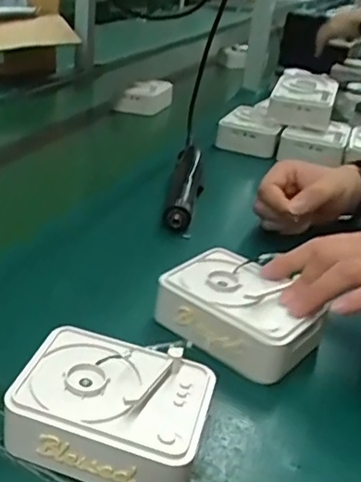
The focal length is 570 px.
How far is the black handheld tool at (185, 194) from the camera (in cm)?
75.9
